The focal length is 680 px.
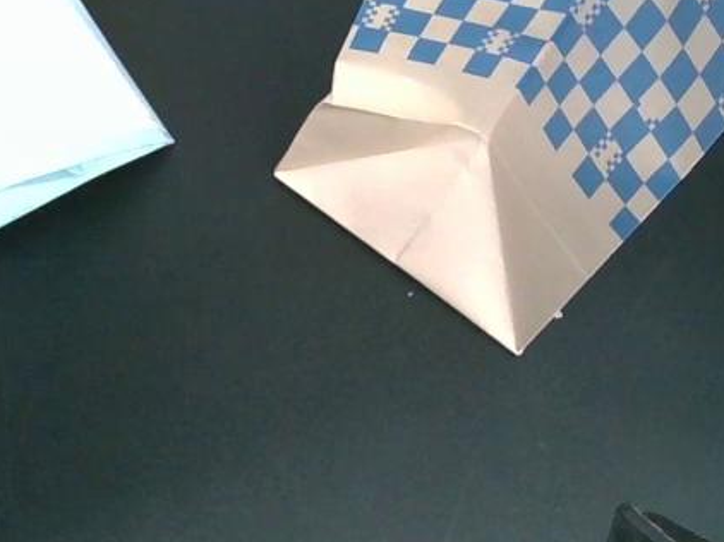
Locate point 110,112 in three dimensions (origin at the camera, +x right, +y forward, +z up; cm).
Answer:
(-11.8, 30.9, 7.4)

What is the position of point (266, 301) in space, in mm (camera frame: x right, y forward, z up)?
(-45, 311, -14)

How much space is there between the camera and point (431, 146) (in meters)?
0.303

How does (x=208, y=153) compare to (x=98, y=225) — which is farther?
(x=208, y=153)

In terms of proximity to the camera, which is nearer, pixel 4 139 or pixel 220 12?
pixel 4 139

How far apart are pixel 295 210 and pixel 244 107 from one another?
66 mm

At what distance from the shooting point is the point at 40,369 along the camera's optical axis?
26.7 centimetres

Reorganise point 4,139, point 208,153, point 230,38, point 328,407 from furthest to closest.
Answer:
point 230,38 > point 208,153 > point 328,407 > point 4,139

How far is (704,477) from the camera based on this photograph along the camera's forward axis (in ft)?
1.097

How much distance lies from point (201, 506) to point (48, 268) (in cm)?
12.5

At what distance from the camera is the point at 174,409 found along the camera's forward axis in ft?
0.906

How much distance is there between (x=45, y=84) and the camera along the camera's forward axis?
0.286 meters

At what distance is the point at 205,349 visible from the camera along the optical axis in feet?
0.958

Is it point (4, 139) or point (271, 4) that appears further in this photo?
point (271, 4)

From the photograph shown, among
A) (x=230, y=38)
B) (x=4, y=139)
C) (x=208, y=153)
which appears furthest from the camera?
(x=230, y=38)

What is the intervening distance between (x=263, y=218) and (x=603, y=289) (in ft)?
0.600

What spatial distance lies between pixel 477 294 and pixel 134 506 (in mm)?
181

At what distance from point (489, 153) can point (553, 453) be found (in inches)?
5.54

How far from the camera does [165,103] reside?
1.128 ft

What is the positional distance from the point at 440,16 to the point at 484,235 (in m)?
0.104

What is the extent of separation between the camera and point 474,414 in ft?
1.033

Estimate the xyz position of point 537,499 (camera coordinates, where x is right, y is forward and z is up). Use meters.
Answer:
(0.079, 0.305, -0.103)

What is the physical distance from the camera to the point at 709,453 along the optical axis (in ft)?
1.120
